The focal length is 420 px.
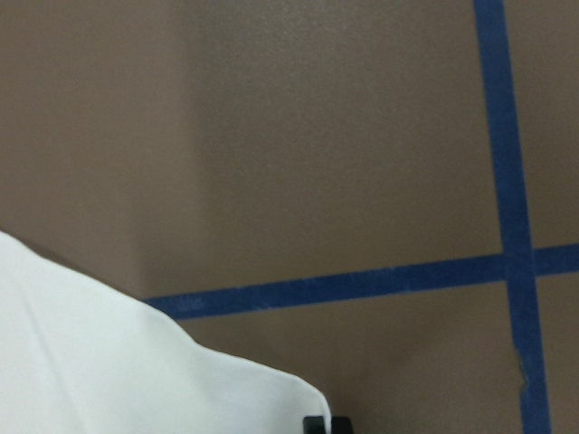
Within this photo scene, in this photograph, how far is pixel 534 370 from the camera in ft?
0.496

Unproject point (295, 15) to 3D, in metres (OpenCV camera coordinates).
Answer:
(0.002, -0.072, 0.151)

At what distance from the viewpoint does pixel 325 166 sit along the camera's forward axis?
0.502ft

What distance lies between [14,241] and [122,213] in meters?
0.045

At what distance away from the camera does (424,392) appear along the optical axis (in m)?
0.155

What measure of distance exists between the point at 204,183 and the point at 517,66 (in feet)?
0.390

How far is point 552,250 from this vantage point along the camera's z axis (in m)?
0.148

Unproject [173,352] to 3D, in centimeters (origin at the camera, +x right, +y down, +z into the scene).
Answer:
(-4.5, 5.2, 16.0)

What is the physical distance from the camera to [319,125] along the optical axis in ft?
0.500

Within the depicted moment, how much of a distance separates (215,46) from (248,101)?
0.024 meters

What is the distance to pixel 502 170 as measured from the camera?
14.8cm

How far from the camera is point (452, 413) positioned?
155mm

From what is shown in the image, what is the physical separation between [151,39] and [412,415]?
0.561 feet

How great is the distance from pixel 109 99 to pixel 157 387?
0.112 m

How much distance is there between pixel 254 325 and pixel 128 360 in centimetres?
5.1

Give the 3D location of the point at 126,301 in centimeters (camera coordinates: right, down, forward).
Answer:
(-6.3, 3.3, 16.1)

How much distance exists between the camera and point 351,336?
0.512 ft

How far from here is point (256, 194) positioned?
15.6 centimetres
